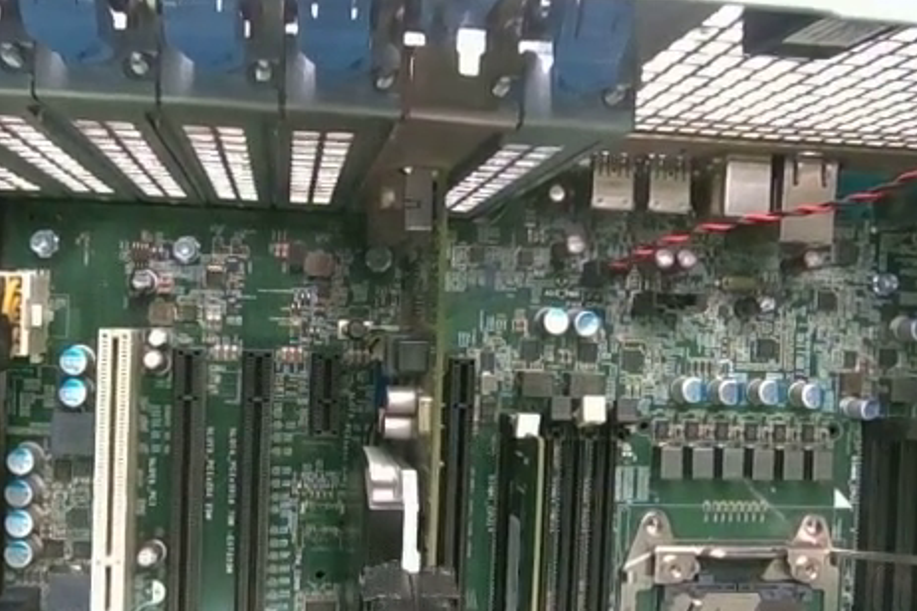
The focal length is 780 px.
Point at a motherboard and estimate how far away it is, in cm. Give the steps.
Pixel: (618, 437)
Edges: (9, 440), (862, 448)
Apparent span = √((862 - 9)² + (448 - 440)²) = 853 px
True span ≈ 27.6 cm
Depth = focal length × true span / apparent span = 780 × 27.6 / 853 = 25.2 cm
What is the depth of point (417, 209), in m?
0.175
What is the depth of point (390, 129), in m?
0.144
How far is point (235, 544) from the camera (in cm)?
24.0
